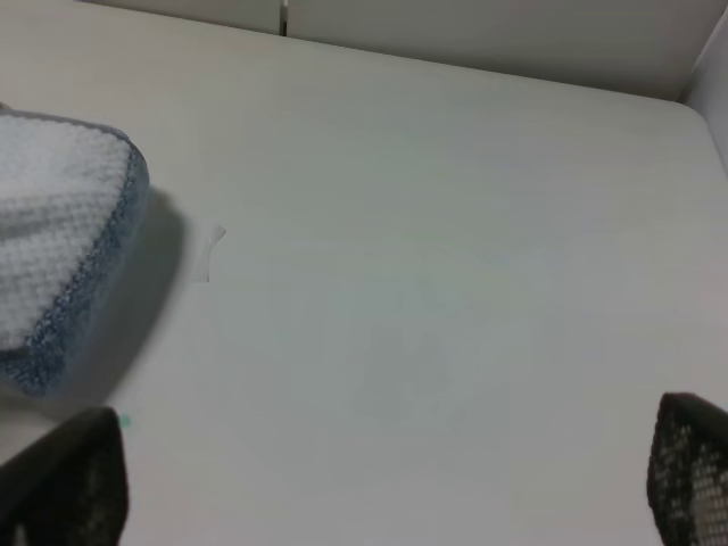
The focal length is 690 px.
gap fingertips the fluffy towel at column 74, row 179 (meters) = 0.345
